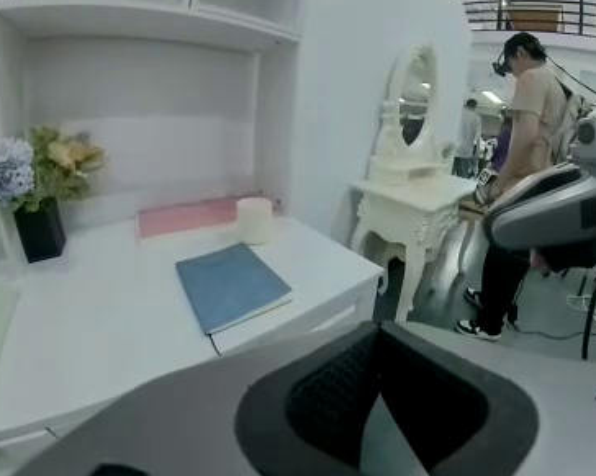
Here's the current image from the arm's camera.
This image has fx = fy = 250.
**Say the depth of the notebook at (233, 288).
1) 0.153 meters 2) 0.262 meters 3) 0.090 meters 4) 0.446 meters**
4)

**Camera distance of point (354, 62)?
1) 0.452 meters 2) 0.927 meters**
2)

**Does point (374, 15) or point (583, 130) sit farther from the camera?
1) point (583, 130) 2) point (374, 15)**
2)

**Tell which is farther away: point (562, 321) or point (588, 51).
1) point (562, 321) 2) point (588, 51)**
2)

**How far does point (487, 62) lie from the point of view of this shot?
1) 0.263 meters 2) 0.565 meters 3) 2.615 meters 4) 1.216 meters**
3)

**Looking at this photo, what's the depth of point (169, 252)?
1) 0.342 meters 2) 0.557 meters**
2)

